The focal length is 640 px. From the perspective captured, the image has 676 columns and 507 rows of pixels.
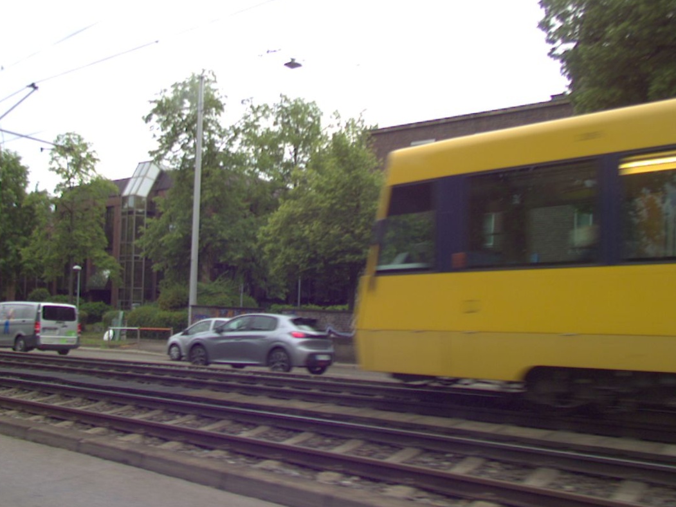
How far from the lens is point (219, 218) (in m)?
35.7

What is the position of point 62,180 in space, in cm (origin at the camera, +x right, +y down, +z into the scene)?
(-1758, -460, 3902)

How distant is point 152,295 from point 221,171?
723 inches

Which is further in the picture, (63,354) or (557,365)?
(63,354)

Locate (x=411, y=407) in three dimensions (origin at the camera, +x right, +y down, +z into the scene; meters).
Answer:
(0.97, 2.06, 8.95)

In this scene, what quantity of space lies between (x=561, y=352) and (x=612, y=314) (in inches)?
25.3

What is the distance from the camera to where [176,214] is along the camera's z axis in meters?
33.9

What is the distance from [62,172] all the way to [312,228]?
24.6 m

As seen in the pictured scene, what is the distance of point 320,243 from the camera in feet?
75.3

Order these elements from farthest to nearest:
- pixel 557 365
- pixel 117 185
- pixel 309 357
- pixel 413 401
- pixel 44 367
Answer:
1. pixel 117 185
2. pixel 44 367
3. pixel 309 357
4. pixel 413 401
5. pixel 557 365

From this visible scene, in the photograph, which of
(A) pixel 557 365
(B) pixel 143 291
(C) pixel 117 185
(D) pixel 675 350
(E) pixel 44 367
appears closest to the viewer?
(D) pixel 675 350

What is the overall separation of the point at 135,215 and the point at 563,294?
40.6 metres

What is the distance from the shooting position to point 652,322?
7123mm

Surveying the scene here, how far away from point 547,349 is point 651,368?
3.33ft

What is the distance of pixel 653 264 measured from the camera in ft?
23.6

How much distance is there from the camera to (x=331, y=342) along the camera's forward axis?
14.0m

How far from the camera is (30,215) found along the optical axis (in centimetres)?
4467

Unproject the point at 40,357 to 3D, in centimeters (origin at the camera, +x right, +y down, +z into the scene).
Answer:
(-983, 330, 1985)

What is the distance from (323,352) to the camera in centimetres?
1386

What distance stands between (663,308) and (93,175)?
124 feet

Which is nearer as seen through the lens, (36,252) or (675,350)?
(675,350)

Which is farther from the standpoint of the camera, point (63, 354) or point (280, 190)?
point (280, 190)

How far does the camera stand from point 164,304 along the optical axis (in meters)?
39.2
